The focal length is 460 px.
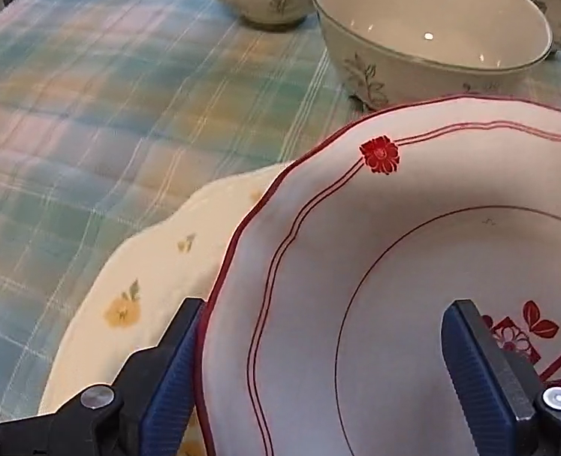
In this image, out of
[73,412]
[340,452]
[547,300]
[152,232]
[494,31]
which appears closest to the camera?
[73,412]

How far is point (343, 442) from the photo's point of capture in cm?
11.1

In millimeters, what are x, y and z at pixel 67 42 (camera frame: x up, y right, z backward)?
(134, -163, -301)

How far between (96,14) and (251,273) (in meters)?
0.31

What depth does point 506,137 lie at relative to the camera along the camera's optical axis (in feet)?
0.45

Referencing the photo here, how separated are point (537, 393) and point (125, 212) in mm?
186

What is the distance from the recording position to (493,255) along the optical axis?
138mm

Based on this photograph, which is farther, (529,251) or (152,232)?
(152,232)

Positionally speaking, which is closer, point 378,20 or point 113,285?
point 113,285

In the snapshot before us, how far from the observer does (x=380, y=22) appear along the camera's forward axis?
241 mm

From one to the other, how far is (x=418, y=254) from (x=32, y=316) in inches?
6.33

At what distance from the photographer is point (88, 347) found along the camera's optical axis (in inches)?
5.29

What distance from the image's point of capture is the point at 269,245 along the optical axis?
0.12 m

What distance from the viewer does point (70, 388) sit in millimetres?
127

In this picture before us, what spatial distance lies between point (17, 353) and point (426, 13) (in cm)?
27.7

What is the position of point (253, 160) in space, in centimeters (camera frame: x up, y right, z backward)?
(3.4, -1.4, -23.0)

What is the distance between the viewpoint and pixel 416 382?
12.4 centimetres

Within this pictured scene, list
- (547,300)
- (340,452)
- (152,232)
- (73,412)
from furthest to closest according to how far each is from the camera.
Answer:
1. (152,232)
2. (547,300)
3. (340,452)
4. (73,412)

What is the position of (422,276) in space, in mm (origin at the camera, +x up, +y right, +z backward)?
(-15, 43, -135)

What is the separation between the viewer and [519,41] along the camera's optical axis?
0.673 ft

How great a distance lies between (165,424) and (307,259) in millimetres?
58

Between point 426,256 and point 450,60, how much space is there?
157mm

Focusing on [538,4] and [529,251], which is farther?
[538,4]
